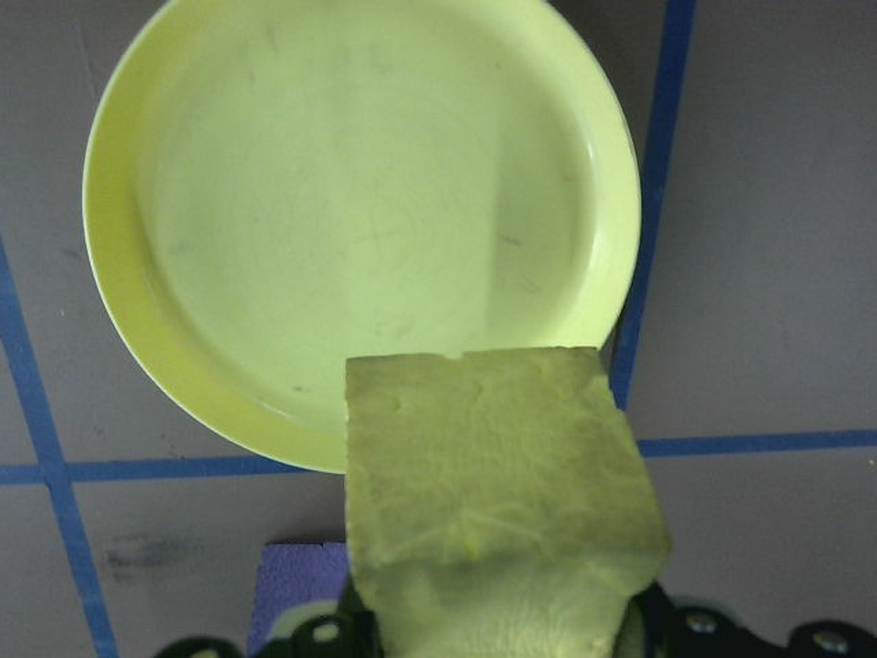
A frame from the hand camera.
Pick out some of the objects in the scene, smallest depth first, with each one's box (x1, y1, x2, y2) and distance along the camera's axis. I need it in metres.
1. yellow plate: [84, 0, 639, 472]; 0.220 m
2. purple block: [248, 543, 349, 655]; 0.276 m

